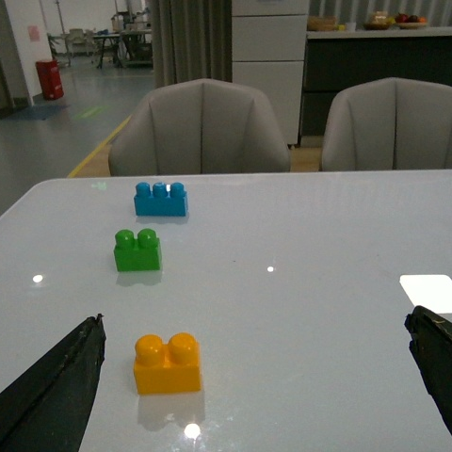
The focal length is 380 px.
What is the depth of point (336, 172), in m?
0.90
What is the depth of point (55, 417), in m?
0.07
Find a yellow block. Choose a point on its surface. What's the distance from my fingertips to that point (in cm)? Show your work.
Where the fingertips would meet: pixel (245, 310), depth ≈ 10.2 cm
Yellow block: pixel (168, 363), depth ≈ 35.6 cm
Ahead = object depth - fingertip depth = 35.6 - 10.2 = 25.4 cm
Right of the fingertips ≈ -5.1 cm
Down from the fingertips ≈ 10.3 cm
Distance = √(ahead² + right² + down²) = √(25.4² + (-5.1)² + 10.3²) = 27.9 cm
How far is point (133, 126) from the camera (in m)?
0.96
